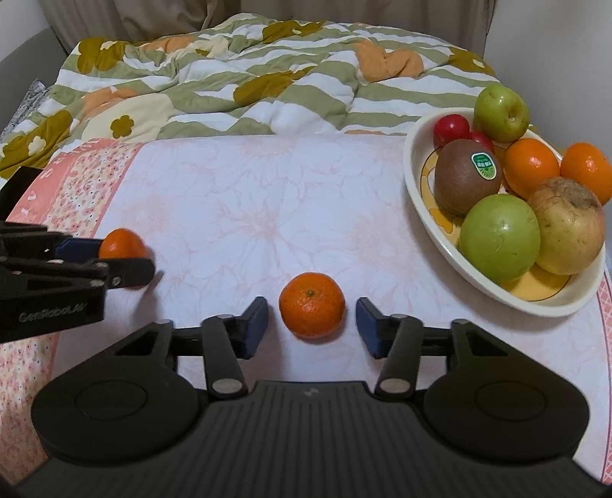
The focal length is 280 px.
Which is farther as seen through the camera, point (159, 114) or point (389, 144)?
point (159, 114)

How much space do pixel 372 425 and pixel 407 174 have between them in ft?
0.53

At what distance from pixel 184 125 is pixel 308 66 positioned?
356 mm

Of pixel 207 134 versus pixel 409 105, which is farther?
pixel 409 105

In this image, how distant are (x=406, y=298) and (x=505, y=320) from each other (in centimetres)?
7.6

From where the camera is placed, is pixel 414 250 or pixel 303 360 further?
pixel 414 250

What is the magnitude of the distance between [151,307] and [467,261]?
201mm

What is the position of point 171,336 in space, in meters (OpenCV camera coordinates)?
(-0.045, 0.032, 0.080)

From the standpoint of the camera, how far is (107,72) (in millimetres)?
665

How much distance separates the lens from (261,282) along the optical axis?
0.18 meters

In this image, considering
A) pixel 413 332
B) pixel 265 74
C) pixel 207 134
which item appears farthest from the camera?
pixel 265 74

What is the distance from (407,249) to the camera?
18.7 centimetres

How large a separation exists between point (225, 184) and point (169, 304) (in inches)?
4.12

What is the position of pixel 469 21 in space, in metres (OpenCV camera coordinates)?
(0.706, -0.962, 0.841)

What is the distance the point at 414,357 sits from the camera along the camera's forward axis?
7.0 cm

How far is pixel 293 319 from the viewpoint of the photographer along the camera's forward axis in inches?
5.10

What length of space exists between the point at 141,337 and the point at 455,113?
0.28 m

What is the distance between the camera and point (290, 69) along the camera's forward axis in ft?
2.19

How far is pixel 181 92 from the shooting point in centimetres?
60.9

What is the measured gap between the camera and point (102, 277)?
12.1 cm

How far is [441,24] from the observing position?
945 mm

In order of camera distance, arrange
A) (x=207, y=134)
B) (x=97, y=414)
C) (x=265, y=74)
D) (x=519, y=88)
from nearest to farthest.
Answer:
(x=97, y=414)
(x=207, y=134)
(x=265, y=74)
(x=519, y=88)

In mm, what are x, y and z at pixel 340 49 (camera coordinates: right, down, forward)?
(85, -527, 673)
